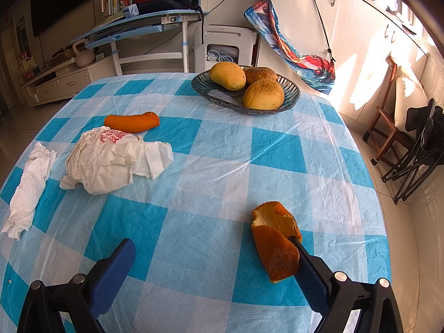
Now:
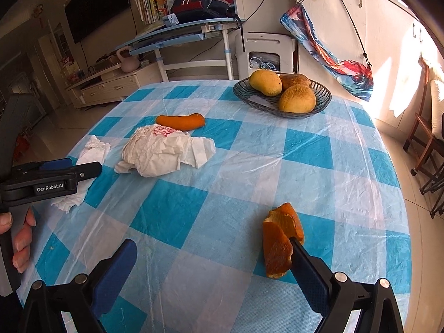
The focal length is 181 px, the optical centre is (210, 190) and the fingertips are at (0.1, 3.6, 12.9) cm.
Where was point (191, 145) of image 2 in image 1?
[144, 153]
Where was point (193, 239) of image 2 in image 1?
[157, 268]
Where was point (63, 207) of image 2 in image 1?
[13, 235]
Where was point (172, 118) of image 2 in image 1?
[123, 118]
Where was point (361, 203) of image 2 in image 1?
[338, 208]
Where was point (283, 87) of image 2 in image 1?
[247, 81]
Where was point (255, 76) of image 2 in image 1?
[216, 68]
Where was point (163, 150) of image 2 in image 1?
[111, 160]
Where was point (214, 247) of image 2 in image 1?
[183, 276]
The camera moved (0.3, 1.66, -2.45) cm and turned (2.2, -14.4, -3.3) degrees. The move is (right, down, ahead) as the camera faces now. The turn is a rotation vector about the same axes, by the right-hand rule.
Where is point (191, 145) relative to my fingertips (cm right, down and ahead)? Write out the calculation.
Same point in image 1: (144, 153)
Lens distortion: too large to triangulate
Depth ≈ 16.9 cm
Right of the camera = (x - centre x) × depth / focal length = (191 - 210) × 16.9 / 181 = -1.8 cm
Down from the camera = (y - centre y) × depth / focal length = (145 - 190) × 16.9 / 181 = -4.2 cm
From the fingertips = (right, down, depth) - fingertips = (-1.8, -4.2, 16.9) - (0.1, 3.6, 12.9) = (-1.9, -7.8, 4.0) cm
Between the fingers? no
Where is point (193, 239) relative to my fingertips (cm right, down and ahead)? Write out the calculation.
Same point in image 1: (157, 268)
Lens distortion: too large to triangulate
Depth ≈ 13.4 cm
Right of the camera = (x - centre x) × depth / focal length = (193 - 210) × 13.4 / 181 = -1.3 cm
Down from the camera = (y - centre y) × depth / focal length = (239 - 190) × 13.4 / 181 = 3.6 cm
From the fingertips = (right, down, depth) - fingertips = (-1.3, 3.6, 13.4) - (0.1, 3.6, 12.9) = (-1.4, 0.0, 0.5) cm
Between the fingers? yes
